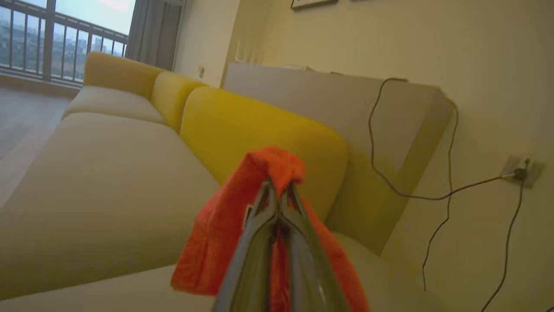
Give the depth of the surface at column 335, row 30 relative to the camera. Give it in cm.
I'd say 118.2 centimeters.

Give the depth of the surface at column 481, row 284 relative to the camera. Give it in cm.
I'd say 60.4 centimeters.

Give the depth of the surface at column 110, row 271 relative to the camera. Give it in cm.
I'd say 43.7 centimeters.

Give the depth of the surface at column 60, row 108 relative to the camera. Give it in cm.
I'd say 191.4 centimeters.

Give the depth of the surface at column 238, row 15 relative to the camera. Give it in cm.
I'd say 151.8 centimeters.

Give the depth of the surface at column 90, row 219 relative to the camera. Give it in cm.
I'd say 46.0 centimeters.

